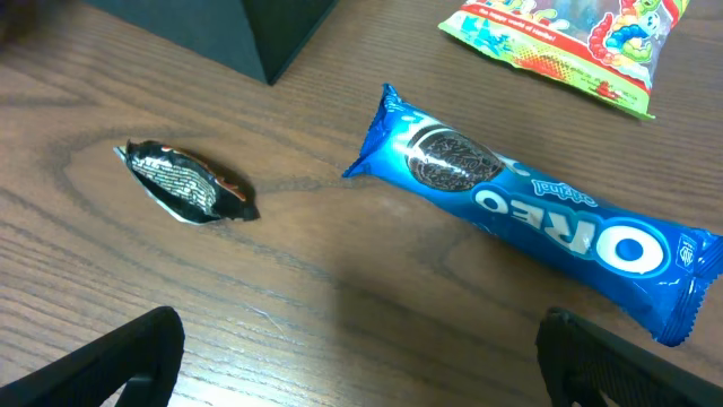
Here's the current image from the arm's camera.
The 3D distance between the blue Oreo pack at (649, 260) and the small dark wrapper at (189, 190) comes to 22.2 cm.
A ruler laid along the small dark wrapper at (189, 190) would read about 8.5 cm.
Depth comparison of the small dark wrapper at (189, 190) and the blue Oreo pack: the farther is the small dark wrapper.
